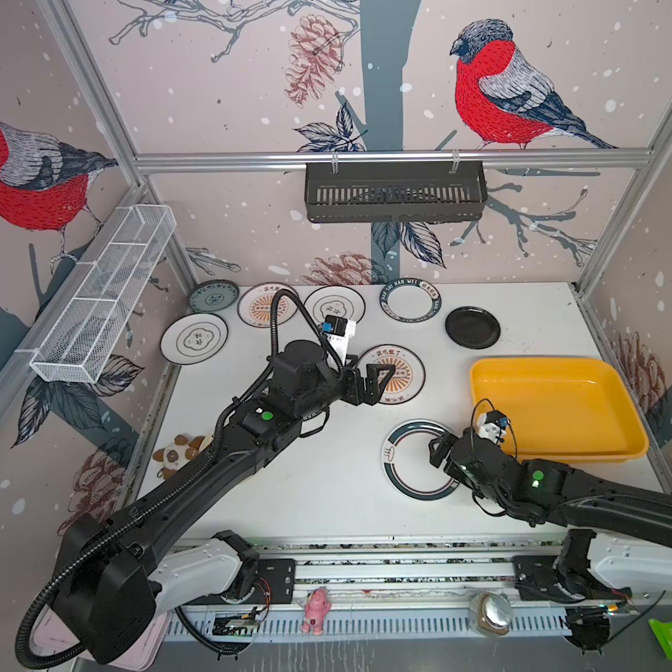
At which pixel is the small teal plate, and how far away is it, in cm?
(211, 295), 121.4 cm
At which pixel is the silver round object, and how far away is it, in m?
(491, 613), 0.624 m
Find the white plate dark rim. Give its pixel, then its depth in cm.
(194, 337), 111.2 cm
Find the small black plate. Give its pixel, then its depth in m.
(472, 327), 1.124 m
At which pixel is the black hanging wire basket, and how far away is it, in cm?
(369, 191), 107.3 cm
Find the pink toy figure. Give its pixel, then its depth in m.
(317, 604), 0.695 m
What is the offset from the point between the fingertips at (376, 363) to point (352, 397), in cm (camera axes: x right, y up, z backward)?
-4.1, -4.8, 8.7
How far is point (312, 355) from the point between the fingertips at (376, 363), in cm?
19.9
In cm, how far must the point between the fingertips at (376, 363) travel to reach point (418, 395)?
26.1
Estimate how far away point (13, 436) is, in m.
0.653
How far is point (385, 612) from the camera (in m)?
0.714
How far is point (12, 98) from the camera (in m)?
0.662
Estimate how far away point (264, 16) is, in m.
0.768
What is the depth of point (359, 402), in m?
0.666
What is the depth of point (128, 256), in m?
0.873
